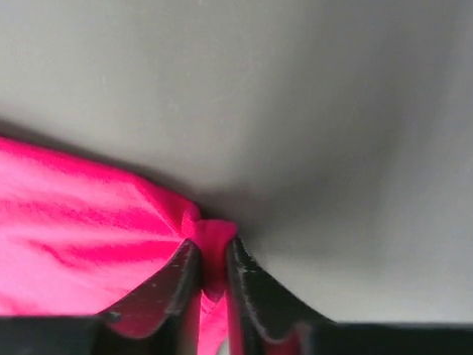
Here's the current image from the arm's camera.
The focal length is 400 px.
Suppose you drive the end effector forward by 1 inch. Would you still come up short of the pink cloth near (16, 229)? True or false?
True
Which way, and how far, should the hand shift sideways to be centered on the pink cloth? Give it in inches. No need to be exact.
4 inches left
